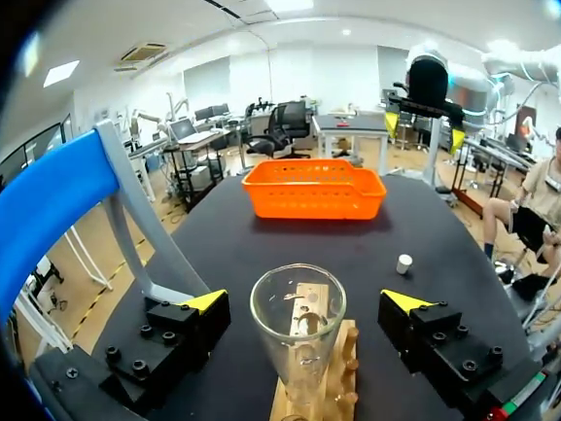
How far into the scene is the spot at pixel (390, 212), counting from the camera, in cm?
42.4cm.
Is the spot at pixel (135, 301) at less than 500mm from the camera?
Yes.
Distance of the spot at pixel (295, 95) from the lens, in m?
4.531m.
